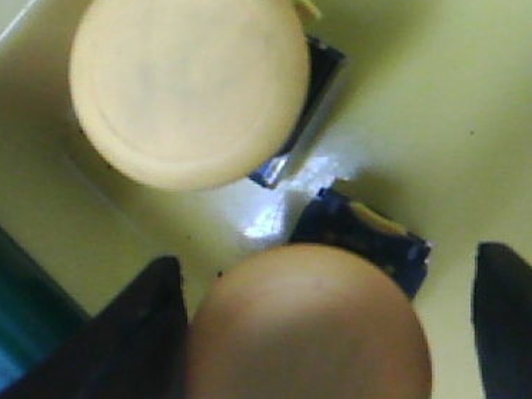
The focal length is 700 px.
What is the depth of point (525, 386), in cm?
9.2
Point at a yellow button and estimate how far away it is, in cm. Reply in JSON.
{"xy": [189, 57], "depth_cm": 11.4}
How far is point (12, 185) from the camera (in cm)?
16.5
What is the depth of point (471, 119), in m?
0.182
